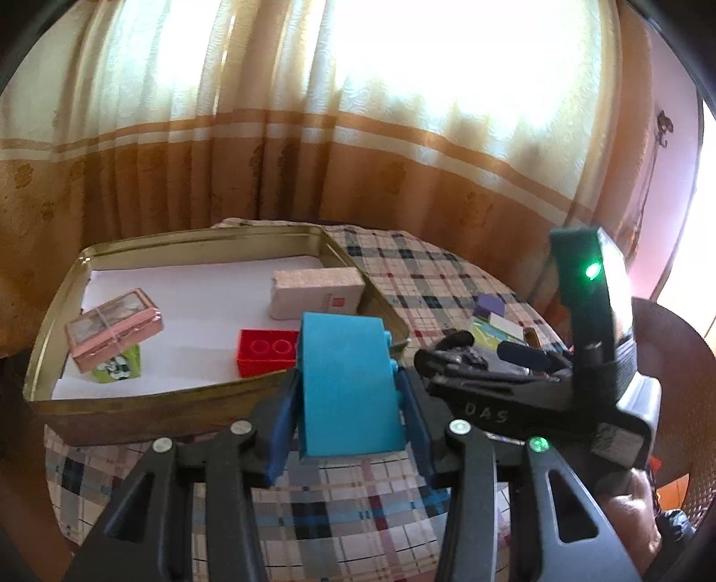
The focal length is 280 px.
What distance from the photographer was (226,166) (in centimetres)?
52.0

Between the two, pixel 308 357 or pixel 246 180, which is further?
pixel 246 180

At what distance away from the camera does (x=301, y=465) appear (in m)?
0.15

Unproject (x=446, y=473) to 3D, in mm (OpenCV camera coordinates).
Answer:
(26, 46, 62)

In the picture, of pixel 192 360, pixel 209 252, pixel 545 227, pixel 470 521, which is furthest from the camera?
pixel 545 227

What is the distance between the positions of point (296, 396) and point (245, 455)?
3.4 cm

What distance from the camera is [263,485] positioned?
6.2 cm

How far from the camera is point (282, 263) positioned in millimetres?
316

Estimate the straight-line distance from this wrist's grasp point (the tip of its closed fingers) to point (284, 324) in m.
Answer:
0.12

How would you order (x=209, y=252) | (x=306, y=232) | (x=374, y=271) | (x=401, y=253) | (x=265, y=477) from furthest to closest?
1. (x=401, y=253)
2. (x=374, y=271)
3. (x=306, y=232)
4. (x=209, y=252)
5. (x=265, y=477)

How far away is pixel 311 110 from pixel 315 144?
78mm

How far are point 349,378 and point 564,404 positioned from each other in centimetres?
9.7

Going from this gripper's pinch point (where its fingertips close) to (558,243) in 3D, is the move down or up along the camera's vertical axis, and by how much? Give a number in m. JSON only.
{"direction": "up", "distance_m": 0.064}

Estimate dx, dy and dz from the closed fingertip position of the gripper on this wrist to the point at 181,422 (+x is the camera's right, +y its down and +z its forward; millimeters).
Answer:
(-102, 36, 3)

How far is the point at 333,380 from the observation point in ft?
0.34

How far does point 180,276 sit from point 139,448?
188 millimetres

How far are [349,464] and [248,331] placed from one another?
118mm

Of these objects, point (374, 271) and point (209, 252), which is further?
point (374, 271)

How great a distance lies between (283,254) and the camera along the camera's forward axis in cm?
32.2

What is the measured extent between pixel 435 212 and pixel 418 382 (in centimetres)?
51.1

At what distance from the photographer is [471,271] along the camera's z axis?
1.340 feet

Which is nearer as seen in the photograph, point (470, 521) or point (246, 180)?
point (470, 521)

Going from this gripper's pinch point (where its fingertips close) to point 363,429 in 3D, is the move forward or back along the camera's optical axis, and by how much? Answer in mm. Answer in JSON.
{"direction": "back", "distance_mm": 35}

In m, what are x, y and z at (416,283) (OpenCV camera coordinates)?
(0.088, -0.031, 0.358)

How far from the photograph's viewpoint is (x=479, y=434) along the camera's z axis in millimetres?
70

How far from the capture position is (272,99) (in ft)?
1.45

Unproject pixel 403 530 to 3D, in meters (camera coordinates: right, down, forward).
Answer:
(0.033, 0.139, 0.126)
